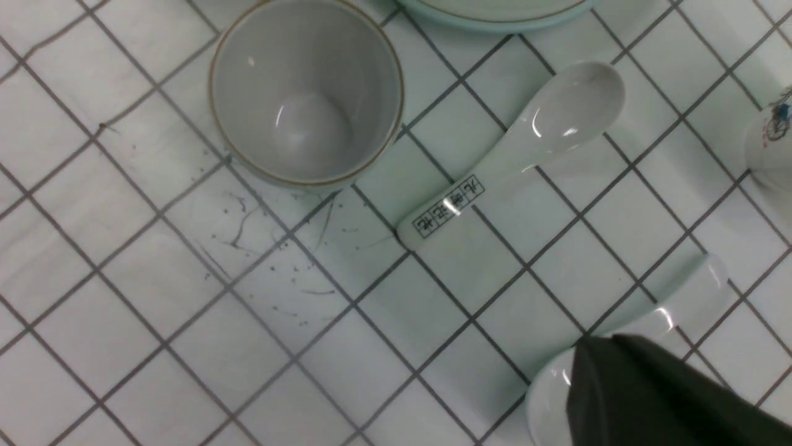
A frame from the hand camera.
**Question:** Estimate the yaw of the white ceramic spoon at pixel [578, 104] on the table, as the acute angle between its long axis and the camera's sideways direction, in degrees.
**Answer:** ~32°

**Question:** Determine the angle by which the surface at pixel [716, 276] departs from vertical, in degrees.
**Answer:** ~90°

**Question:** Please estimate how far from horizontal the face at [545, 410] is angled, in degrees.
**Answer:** ~1°

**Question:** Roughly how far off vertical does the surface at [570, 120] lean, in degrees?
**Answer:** ~61°

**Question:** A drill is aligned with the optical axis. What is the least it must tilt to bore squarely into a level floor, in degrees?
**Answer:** ~8°

